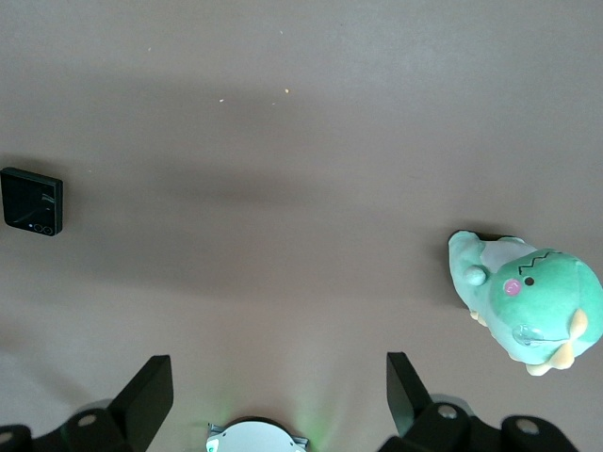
How far is the surface at column 487, row 323 from me, looking through this camera? -> 41.8 centimetres
How far into the scene is the surface at column 293, row 86, counting from the camera? -> 43.5 centimetres
Which one is deeper in the image, the surface at column 488, row 429 or the surface at column 310, row 147? -> The surface at column 310, row 147
Distance of the surface at column 0, row 166 from camera < 40 centimetres? -> No
